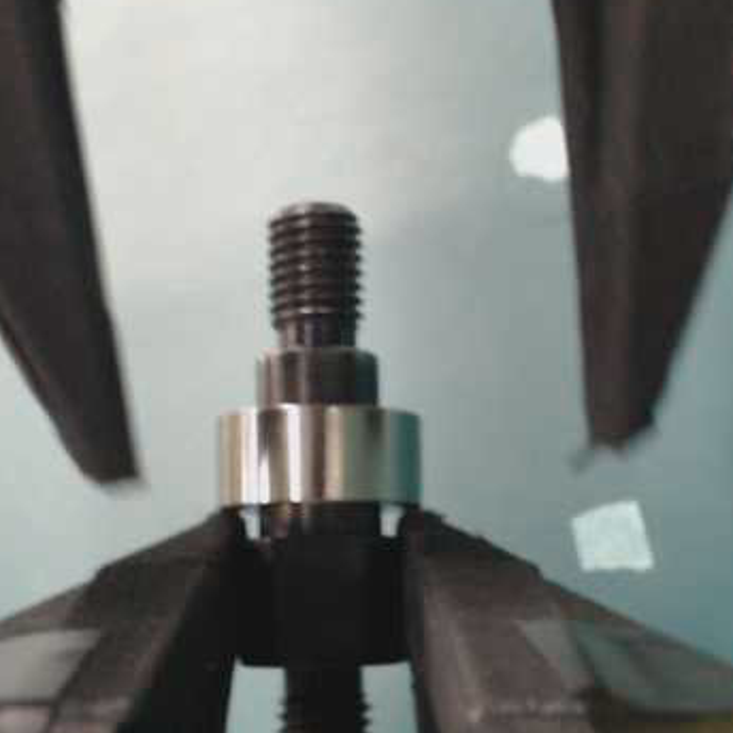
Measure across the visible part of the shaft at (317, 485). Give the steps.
True size ≈ 2.3 cm
Opposite edges: (221, 488), (419, 482)
Size in pixels = √((419 − 221)² + (488 − 482)²) = 198 px
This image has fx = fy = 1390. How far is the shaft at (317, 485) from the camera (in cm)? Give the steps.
Depth = focal length × true size / size in pixels = 1390 × 2.3 / 198 = 16.1 cm
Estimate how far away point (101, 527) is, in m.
0.239
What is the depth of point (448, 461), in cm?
23.2
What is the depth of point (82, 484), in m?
0.244
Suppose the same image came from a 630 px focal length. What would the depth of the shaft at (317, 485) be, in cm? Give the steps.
Depth = focal length × true size / size in pixels = 630 × 2.3 / 198 = 7.3 cm
